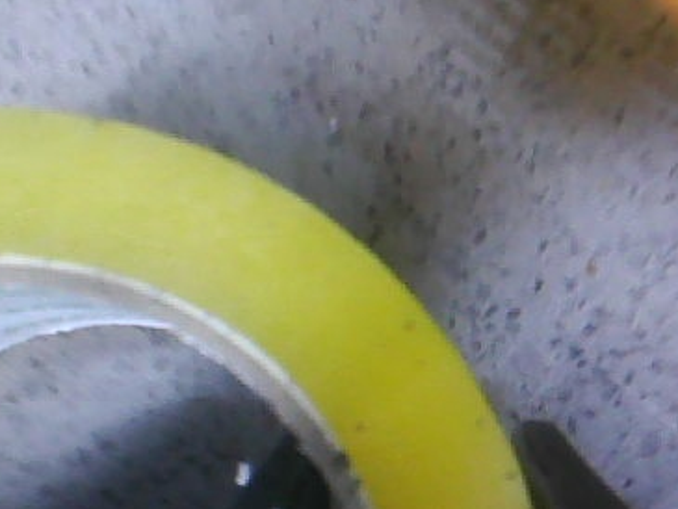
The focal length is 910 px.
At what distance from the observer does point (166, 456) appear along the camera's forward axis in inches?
5.53

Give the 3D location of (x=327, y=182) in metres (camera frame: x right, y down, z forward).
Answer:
(-0.002, -0.011, 0.147)

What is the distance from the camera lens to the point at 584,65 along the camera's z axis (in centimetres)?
14.4

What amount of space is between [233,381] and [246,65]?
5.1 centimetres

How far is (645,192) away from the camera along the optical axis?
0.144 metres

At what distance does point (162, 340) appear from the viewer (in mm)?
142

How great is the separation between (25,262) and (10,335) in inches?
1.86

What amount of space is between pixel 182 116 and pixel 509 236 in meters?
0.056

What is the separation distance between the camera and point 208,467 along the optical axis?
5.50 inches

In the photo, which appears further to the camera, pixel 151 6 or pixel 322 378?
pixel 151 6

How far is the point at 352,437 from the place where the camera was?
0.290ft

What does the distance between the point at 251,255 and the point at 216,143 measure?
0.201 ft

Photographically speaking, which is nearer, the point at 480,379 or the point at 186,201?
the point at 186,201

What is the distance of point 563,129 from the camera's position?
0.145 m

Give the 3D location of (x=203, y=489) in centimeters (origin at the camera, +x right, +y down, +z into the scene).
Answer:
(-2.0, 3.5, 13.9)

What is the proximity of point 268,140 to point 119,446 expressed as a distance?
0.172 ft

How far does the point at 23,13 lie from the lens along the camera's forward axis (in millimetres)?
157

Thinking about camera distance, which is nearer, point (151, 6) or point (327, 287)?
point (327, 287)

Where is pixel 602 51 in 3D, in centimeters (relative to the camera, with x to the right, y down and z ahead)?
(4.2, -3.2, 14.4)

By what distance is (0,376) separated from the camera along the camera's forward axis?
14.2 cm

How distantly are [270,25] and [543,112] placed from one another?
46 mm
